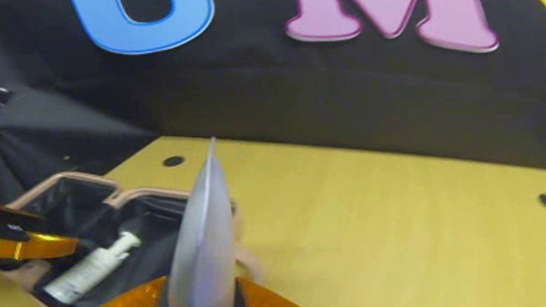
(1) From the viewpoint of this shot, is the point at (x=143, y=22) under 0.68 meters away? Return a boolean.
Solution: True
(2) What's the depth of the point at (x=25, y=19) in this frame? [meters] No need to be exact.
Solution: About 0.35 meters from the camera.
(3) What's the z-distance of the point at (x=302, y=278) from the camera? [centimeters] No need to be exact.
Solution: Approximately 34 centimeters.
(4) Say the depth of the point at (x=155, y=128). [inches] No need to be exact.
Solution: About 28 inches.
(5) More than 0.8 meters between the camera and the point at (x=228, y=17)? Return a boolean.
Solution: False
